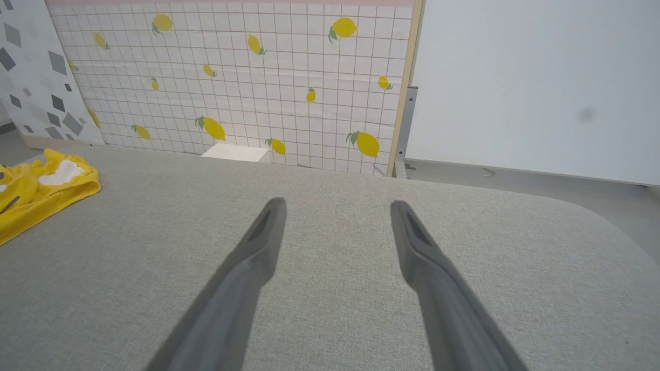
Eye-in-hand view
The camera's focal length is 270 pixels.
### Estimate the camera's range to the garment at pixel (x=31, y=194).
331 millimetres.

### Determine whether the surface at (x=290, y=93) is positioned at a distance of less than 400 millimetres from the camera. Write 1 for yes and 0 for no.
0

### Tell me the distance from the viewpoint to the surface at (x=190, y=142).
1056 millimetres.

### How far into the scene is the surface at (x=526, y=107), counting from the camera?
938 millimetres.

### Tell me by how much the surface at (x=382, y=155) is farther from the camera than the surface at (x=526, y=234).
583 millimetres.

